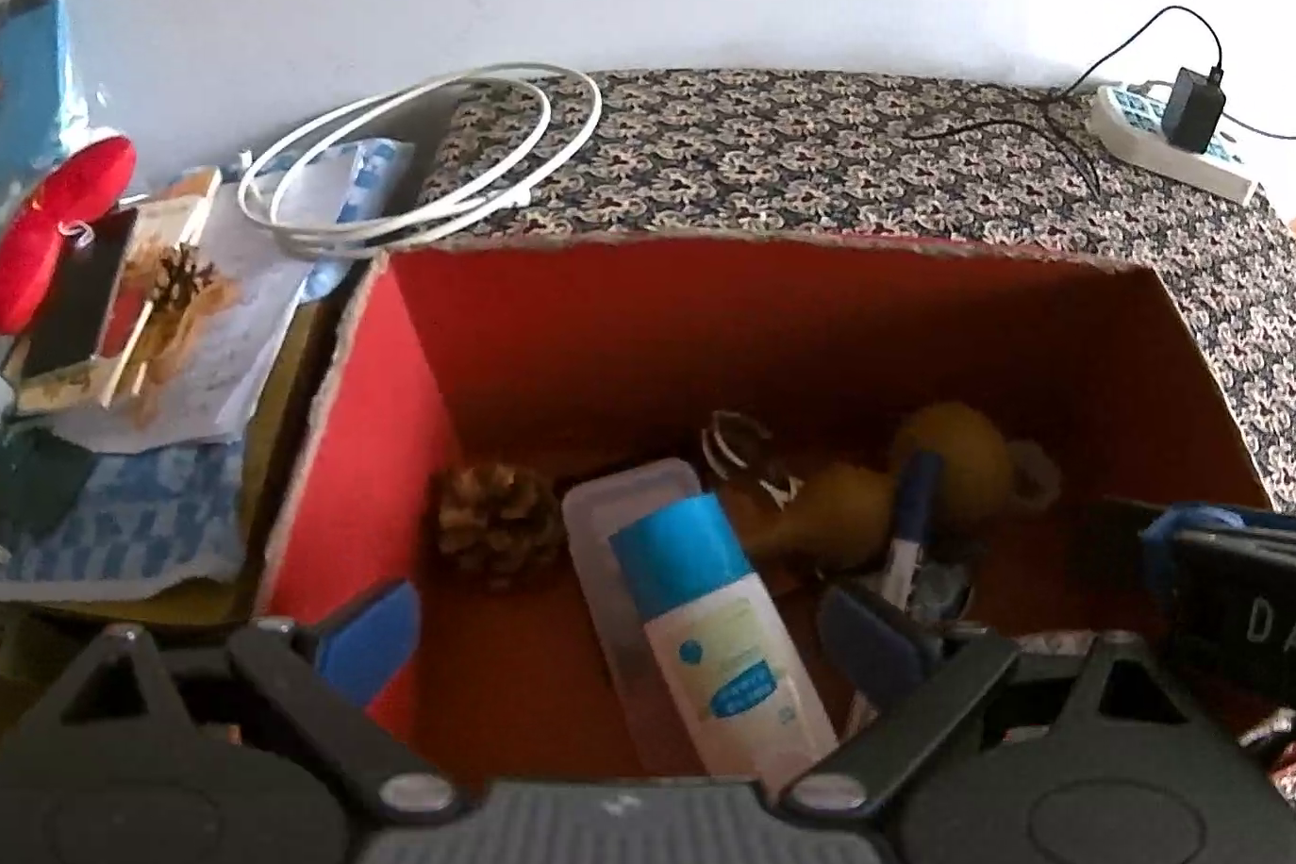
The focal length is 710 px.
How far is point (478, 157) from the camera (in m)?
0.476
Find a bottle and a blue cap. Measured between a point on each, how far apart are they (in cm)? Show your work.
Bottle: at (754, 715), depth ≈ 19.0 cm
Blue cap: at (680, 554), depth ≈ 20.8 cm
Difference in the image plane ≈ 5.1 cm
Depth difference = 20.8 - 19.0 = 1.8 cm
Straight-line distance = √(difference in the image plane² + depth difference²) = √(5.1² + 1.8²) = 5.4 cm
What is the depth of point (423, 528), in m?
0.260
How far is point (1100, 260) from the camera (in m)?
0.210
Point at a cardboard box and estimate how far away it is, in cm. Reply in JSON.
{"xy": [575, 357], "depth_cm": 26.1}
